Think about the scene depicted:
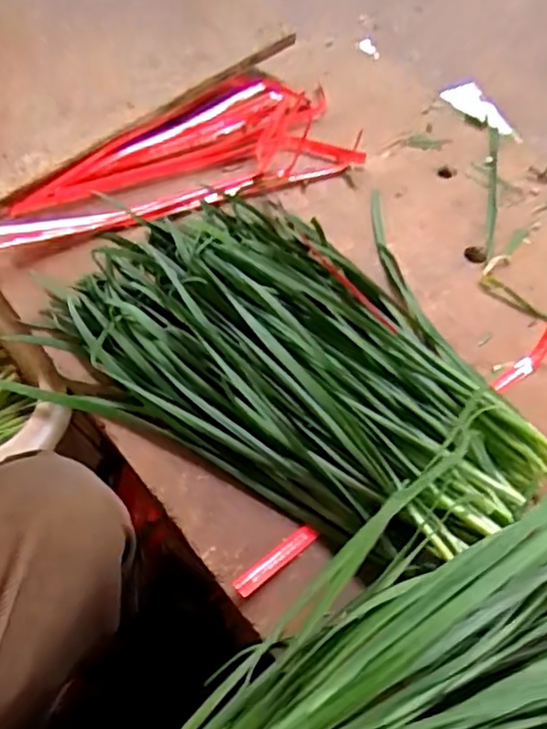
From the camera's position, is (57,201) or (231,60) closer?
(57,201)

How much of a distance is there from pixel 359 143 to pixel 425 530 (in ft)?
1.409

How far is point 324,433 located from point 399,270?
0.670 ft

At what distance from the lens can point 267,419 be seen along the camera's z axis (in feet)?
1.511

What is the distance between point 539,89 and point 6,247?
120.6cm

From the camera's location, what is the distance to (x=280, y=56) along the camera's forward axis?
763 millimetres

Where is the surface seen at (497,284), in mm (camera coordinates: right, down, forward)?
(188, -64, 583)

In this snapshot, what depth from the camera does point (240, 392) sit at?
1.552 ft

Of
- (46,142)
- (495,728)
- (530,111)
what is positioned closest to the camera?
(495,728)

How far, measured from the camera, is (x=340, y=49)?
0.844 meters

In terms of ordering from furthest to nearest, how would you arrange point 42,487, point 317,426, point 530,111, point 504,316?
point 530,111, point 504,316, point 317,426, point 42,487

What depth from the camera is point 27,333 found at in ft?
1.712

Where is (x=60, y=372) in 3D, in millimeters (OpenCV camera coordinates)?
(-165, 8, 507)

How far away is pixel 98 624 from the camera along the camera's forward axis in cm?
37.2

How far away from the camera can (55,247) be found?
0.583m

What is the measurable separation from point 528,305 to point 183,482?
32.8 cm

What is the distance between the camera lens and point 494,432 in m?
0.440

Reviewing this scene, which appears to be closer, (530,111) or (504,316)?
(504,316)

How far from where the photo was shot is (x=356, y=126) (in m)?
0.697

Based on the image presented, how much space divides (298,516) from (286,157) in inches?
15.32

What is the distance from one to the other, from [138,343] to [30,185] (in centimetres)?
21.7

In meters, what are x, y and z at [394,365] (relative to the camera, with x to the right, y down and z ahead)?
(0.085, 0.003, 0.478)

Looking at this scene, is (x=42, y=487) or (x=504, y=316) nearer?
(x=42, y=487)
